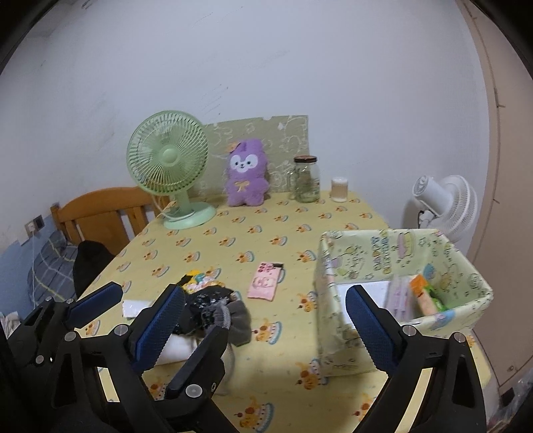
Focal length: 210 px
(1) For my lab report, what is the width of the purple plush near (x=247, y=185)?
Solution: 12.3 centimetres
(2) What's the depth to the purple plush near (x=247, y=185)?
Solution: 62.3 centimetres
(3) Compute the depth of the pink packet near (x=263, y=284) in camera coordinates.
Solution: 31.5 centimetres
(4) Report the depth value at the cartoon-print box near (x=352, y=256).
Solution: 26.2 centimetres
